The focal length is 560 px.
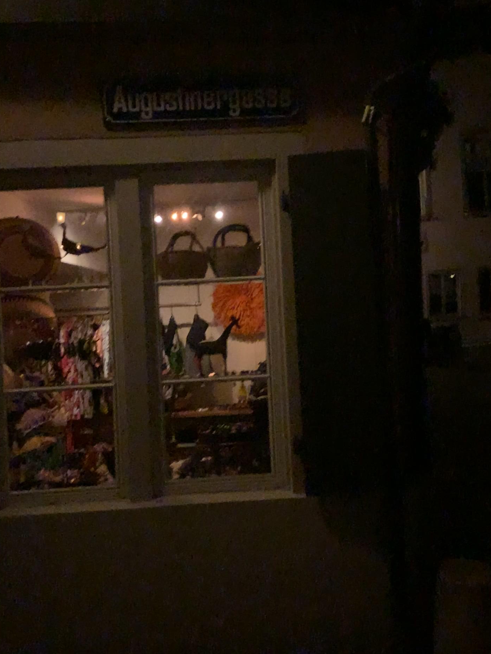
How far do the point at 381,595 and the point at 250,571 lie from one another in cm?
61

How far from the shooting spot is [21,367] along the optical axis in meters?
2.73

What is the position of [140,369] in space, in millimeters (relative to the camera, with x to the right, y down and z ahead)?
(-486, 197, 2591)

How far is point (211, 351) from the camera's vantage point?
2679mm

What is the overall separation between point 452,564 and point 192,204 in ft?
9.58

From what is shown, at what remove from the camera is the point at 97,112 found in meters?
2.54

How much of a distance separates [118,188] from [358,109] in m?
1.16

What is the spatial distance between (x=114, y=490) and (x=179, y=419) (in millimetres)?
435

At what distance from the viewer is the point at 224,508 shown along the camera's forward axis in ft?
8.42

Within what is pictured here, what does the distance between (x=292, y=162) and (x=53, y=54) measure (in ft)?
3.83

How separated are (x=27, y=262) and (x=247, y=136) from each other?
158 cm

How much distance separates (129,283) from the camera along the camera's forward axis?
257 centimetres

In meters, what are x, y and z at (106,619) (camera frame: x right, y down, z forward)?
(-0.62, 1.30, 2.50)

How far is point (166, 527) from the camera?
8.29ft

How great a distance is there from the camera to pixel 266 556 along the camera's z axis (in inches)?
99.8

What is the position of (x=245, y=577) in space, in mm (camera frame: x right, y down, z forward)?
(-1, 1124, 2528)

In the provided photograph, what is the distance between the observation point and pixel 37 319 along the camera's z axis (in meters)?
2.97

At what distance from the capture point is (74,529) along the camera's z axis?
2510 mm
